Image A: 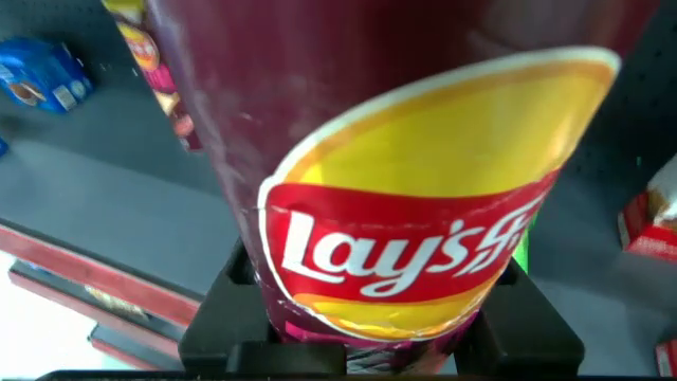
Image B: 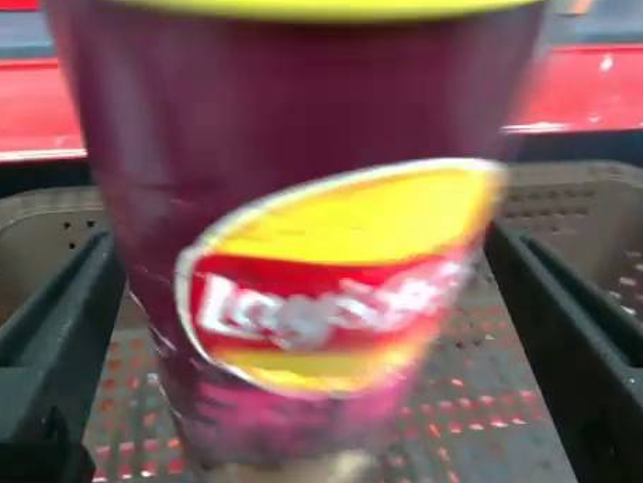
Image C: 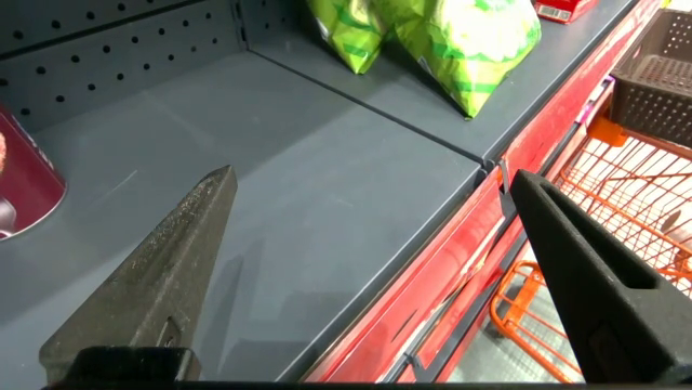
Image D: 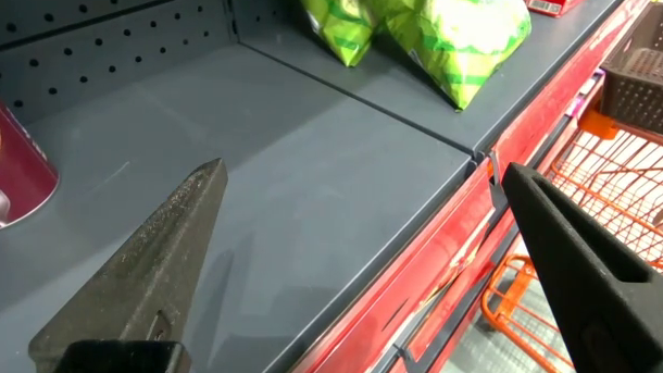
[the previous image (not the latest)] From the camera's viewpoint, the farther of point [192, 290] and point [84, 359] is point [192, 290].
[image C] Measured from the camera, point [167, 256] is 0.08 metres away.
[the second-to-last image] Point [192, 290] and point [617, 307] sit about 0.10 metres from each other.
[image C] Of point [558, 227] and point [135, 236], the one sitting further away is point [135, 236].
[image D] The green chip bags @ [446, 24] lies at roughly 0.30 metres from the camera.
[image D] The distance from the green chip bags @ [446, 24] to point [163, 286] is 0.31 metres.
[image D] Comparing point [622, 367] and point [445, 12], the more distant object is point [445, 12].
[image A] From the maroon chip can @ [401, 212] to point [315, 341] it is 0.04 metres.
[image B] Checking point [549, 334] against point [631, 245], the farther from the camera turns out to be point [631, 245].
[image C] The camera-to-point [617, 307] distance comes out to 0.07 metres.
